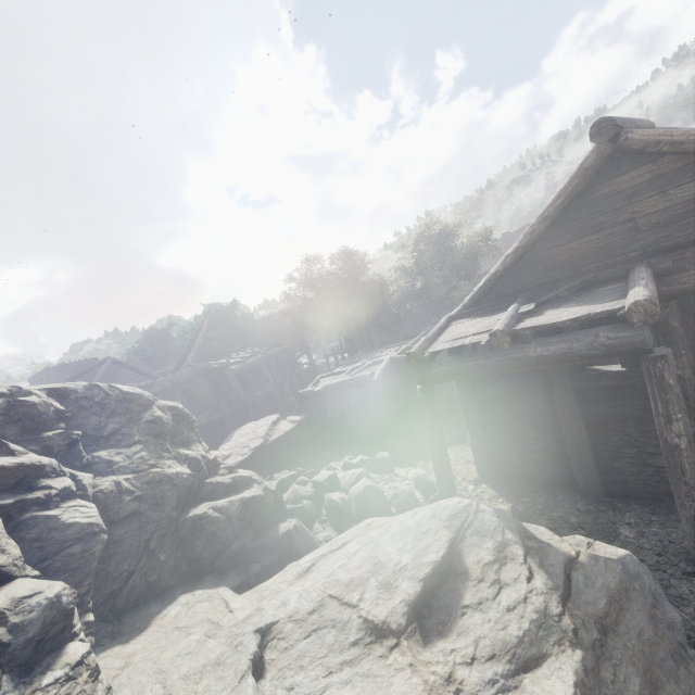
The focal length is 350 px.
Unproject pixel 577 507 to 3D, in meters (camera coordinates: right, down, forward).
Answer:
(5.36, 3.74, 8.12)

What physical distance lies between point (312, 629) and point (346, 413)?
1180 cm

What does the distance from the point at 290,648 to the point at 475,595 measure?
2.71 metres

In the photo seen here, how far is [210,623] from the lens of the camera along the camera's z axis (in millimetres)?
5078

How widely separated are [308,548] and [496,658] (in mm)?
4930

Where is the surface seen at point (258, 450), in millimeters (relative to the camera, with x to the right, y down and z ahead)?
(-3834, 4446, 15055)

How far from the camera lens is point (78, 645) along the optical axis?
2830 mm

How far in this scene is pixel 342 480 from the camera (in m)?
10.4

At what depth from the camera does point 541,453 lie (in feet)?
30.1

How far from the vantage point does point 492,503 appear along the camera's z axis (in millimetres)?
9094

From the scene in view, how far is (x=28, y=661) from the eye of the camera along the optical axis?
8.34 feet

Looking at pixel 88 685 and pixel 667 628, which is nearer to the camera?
pixel 88 685

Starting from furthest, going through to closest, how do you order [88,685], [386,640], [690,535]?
[690,535] → [386,640] → [88,685]

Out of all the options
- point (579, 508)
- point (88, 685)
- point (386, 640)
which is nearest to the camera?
point (88, 685)

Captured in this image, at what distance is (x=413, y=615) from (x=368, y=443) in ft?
36.9

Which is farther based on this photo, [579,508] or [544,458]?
[544,458]

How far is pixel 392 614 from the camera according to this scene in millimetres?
4855

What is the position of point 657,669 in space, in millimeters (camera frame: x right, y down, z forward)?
(3903, 4054, 4375)

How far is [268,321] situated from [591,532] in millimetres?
42221

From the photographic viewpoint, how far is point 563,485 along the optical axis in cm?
896

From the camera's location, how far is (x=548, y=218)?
767 cm

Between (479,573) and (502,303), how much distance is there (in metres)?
6.21

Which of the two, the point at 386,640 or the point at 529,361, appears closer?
the point at 386,640
